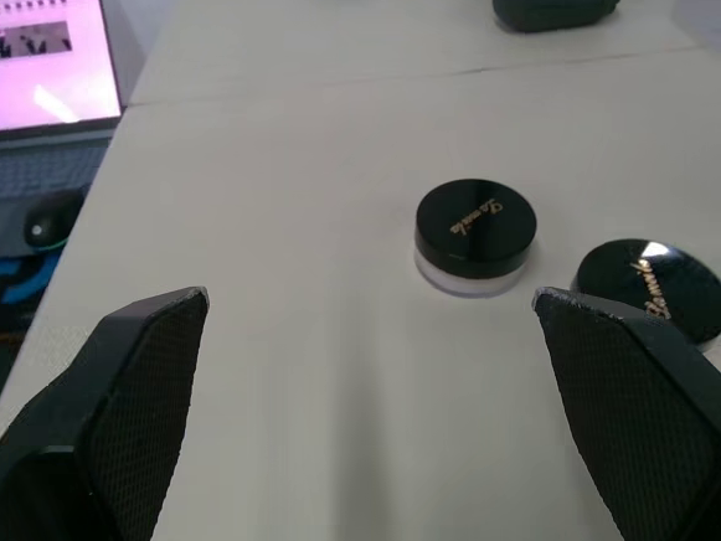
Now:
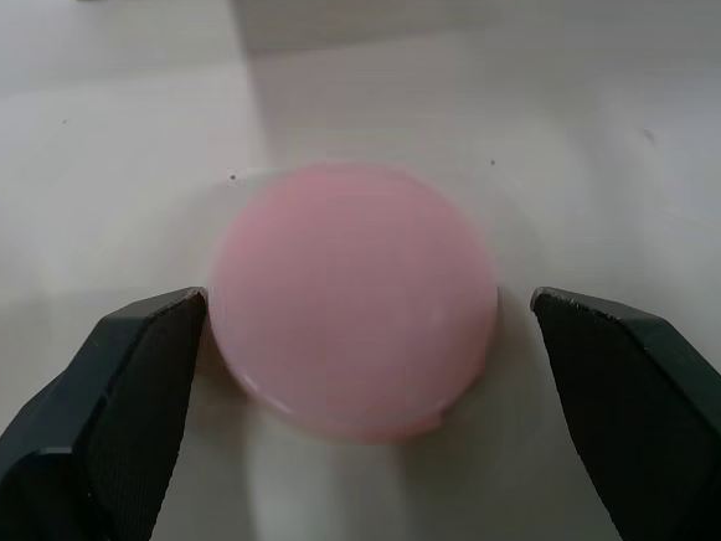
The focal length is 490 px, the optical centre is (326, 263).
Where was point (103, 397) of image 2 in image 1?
on the gripper
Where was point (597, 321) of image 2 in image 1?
on the gripper
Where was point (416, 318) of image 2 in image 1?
out of view
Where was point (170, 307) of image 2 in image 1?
on the gripper
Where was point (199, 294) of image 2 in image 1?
on the gripper
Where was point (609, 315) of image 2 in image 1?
on the gripper
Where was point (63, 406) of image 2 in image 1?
on the gripper
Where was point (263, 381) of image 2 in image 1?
out of view
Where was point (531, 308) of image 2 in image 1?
on the gripper
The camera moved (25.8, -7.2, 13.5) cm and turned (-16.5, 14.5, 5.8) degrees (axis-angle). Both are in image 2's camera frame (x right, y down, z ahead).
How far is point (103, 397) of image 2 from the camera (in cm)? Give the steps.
Match in image 1: it moves with the camera, so can't triangulate
Estimated depth ≈ 6.1 cm
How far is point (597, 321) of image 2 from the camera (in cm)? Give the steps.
Match in image 1: it moves with the camera, so can't triangulate
Estimated depth ≈ 7.8 cm
